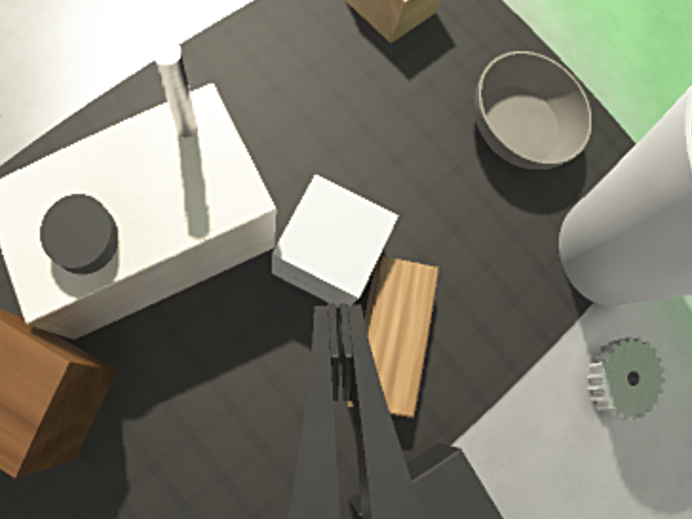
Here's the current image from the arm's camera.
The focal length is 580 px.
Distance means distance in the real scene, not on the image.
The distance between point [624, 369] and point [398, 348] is 112 millimeters.
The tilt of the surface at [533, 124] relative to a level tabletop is 0°.
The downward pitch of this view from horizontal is 75°.
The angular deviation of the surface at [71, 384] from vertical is 0°.
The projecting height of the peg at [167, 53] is 49 millimeters.
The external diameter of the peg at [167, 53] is 8 millimeters.
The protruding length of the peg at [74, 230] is 11 millimeters.
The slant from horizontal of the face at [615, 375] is 0°.
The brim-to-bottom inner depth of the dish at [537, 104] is 20 millimeters.
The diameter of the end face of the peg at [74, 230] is 25 millimeters.
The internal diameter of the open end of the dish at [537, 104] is 57 millimeters.
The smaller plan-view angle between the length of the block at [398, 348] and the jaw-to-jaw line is 78°.
